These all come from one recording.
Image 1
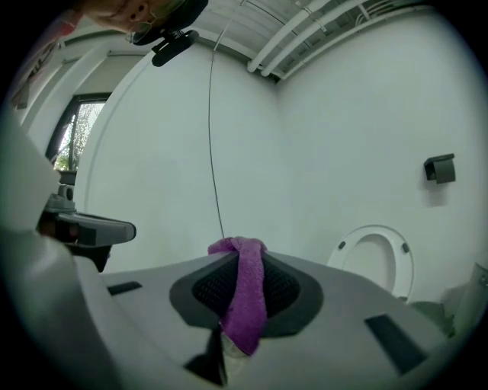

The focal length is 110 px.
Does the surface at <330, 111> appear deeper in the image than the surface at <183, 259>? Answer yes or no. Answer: Yes.
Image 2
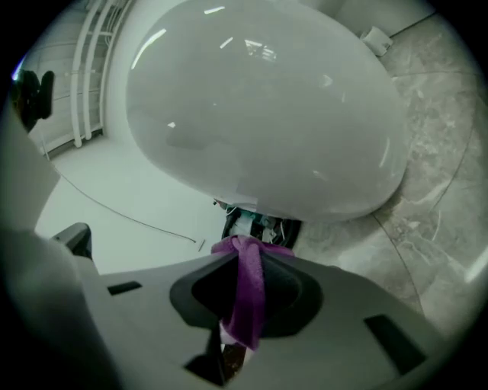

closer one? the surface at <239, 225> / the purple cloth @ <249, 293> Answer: The purple cloth @ <249, 293>.
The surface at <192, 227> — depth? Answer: About 26.5 in.
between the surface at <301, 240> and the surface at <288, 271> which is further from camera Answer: The surface at <301, 240>.
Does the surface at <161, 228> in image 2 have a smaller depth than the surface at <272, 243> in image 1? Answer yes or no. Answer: Yes.
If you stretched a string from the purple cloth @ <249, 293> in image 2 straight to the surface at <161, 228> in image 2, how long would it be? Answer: About 28.8 in.
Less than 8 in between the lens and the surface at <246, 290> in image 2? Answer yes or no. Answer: Yes.
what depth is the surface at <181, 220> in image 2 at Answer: About 26.6 in.
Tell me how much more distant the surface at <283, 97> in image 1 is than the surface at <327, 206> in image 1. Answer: About 16.4 in.
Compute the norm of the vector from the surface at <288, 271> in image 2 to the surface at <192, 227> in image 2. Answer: About 28.8 in.
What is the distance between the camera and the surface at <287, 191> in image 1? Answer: About 41.3 in.
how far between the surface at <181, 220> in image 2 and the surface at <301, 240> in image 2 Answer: About 27.1 in.
